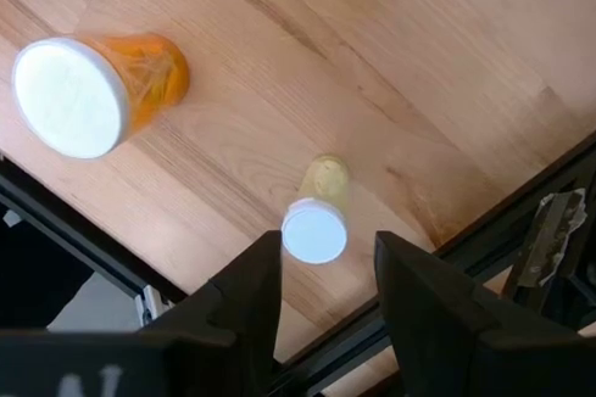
**Question:** If the orange bottle @ (90, 88) and the small yellow bottle @ (316, 219) were packed in a box in reverse order from how the photo shows them, which side would the small yellow bottle @ (316, 219) be on, right or left?
**Answer:** Left.

**Question:** Would a block dropped immediately to the image-left of the small yellow bottle @ (316, 219) crowd the space between the small yellow bottle @ (316, 219) and the orange bottle @ (90, 88)?
**Answer:** Yes.

**Question:** Taking image rows numbered from the top, is the row of the orange bottle @ (90, 88) minus the row of the small yellow bottle @ (316, 219) negative or positive?
**Answer:** Negative.

